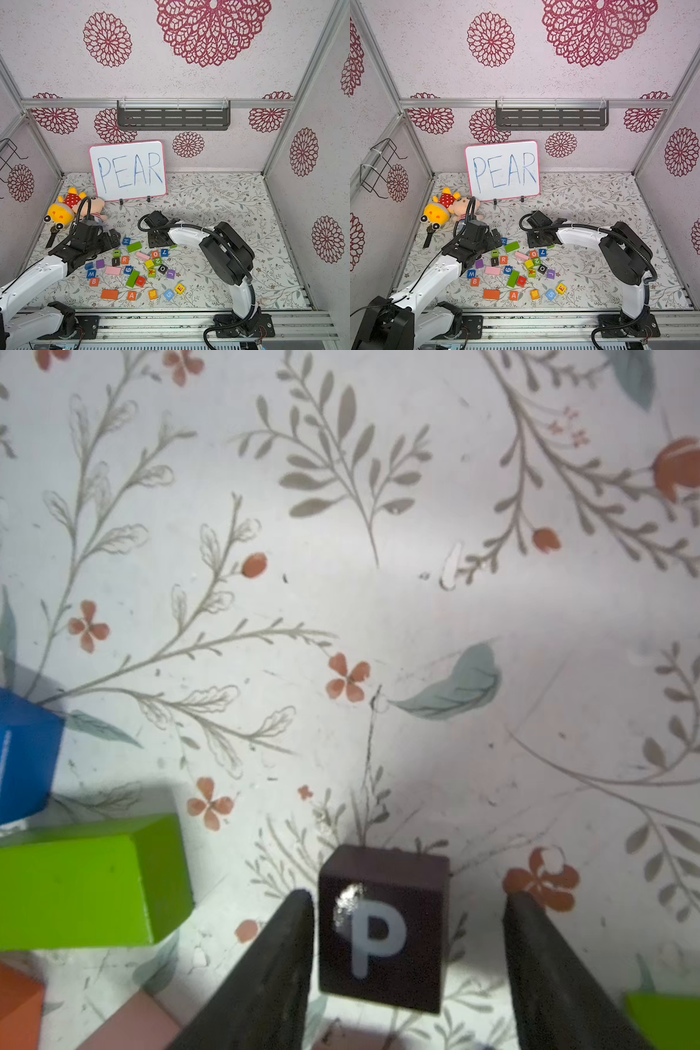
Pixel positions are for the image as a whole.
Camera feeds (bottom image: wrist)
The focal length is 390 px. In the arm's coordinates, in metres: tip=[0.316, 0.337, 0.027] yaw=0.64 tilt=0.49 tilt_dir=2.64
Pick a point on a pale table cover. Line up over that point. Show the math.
Pale table cover: pixel (522, 603)
Where the gripper would land: (410, 918)
Gap right in the image ≈ 0.026 m
Gap up in the image ≈ 0.072 m
Image right, in the arm's axes = (cos(yaw), sin(yaw)) = (cos(0.64), sin(0.64)) = (0.802, 0.597)
Image up, in the arm's axes = (-sin(yaw), cos(yaw)) = (-0.597, 0.802)
Move = gap right · image right + gap up · image up = 0.026 · (0.802, 0.597) + 0.072 · (-0.597, 0.802) = (-0.022, 0.073) m
Target = tip + move = (0.316, 0.337) + (-0.022, 0.073) = (0.294, 0.410) m
Length of the move = √((-0.022)² + 0.073²) = 0.076 m
Already lined up (within 0.02 m)? 0.076 ≥ 0.02, so no
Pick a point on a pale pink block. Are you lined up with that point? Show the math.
Pale pink block: pixel (128, 1026)
Where the gripper would land: (410, 918)
Gap right in the image ≈ -0.083 m
Gap up in the image ≈ -0.039 m
Image right, in the arm's axes = (cos(yaw), sin(yaw)) = (cos(0.64), sin(0.64)) = (0.802, 0.597)
Image up, in the arm's axes = (-sin(yaw), cos(yaw)) = (-0.597, 0.802)
Move = gap right · image right + gap up · image up = -0.083 · (0.802, 0.597) + (-0.039) · (-0.597, 0.802) = (-0.043, -0.081) m
Target = tip + move = (0.316, 0.337) + (-0.043, -0.081) = (0.273, 0.256) m
Length of the move = √((-0.043)² + (-0.081)²) = 0.092 m
Lined up (within 0.02 m)? 0.092 ≥ 0.02, so no
